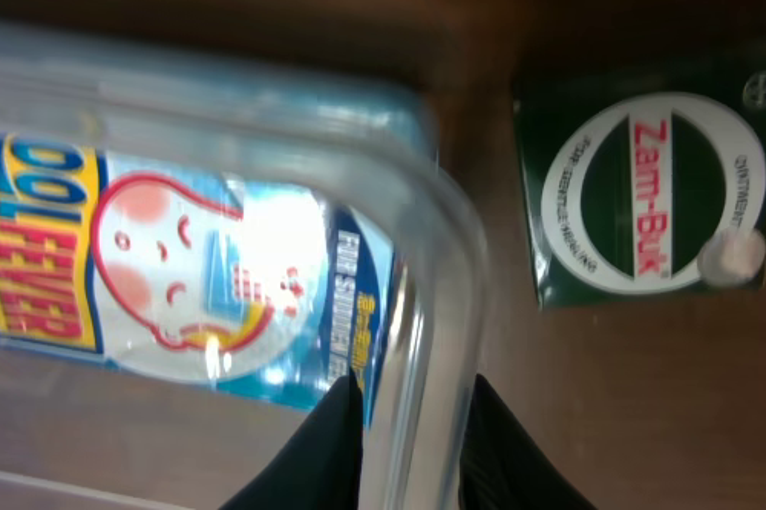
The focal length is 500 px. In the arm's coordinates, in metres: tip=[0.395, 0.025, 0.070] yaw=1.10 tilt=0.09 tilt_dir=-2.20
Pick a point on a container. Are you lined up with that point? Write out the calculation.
Container: at (55, 426)
Going straight down, the gripper lands at: (431, 244)
Error right in the picture ≈ -0.178 m
Error up in the picture ≈ -0.109 m
Picture right, in the arm's axes = (cos(yaw), sin(yaw)) = (cos(1.10), sin(1.10)) = (0.454, 0.891)
Picture up, in the arm's axes = (-sin(yaw), cos(yaw)) = (-0.891, 0.454)
Move = error right · picture right + error up · picture up = -0.178 · (0.454, 0.891) + (-0.109) · (-0.891, 0.454) = (0.016, -0.208) m
Goal = tip + move = (0.395, 0.025) + (0.016, -0.208) = (0.411, -0.183) m
Length of the move = √(0.016² + (-0.208)²) = 0.209 m
Lined up (within 0.02 m)? 0.209 ≥ 0.02, so no
